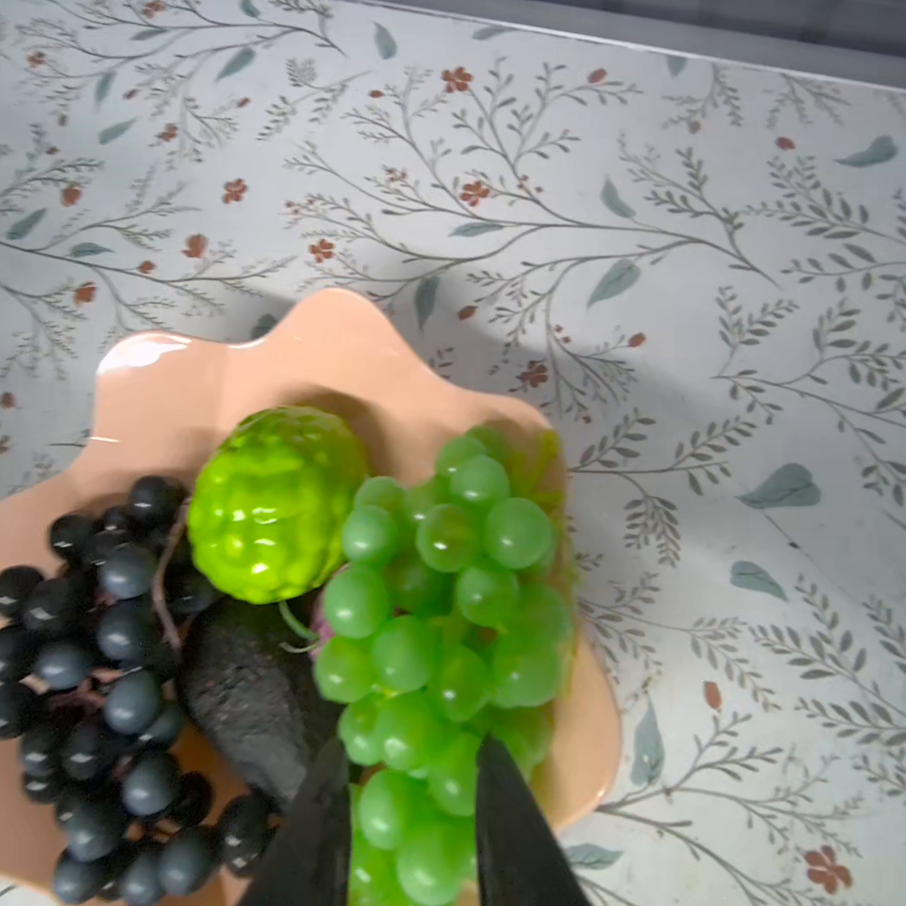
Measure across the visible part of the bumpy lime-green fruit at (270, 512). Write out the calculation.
Real size ~ 7.2 cm
Edge pixels: (246, 600), (301, 407)
Size in the image = sqrt((301 - 246)**2 + (600 - 407)**2) = 201 px
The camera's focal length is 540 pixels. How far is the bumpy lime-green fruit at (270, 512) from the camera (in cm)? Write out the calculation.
Depth = focal length * real size / size in the image = 540 * 7.2 / 201 = 19.3 cm
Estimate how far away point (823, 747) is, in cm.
20.6
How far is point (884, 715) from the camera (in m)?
0.205
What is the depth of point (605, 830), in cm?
21.2
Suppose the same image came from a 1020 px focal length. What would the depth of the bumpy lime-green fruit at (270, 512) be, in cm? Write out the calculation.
Depth = focal length * real size / size in the image = 1020 * 7.2 / 201 = 36.5 cm
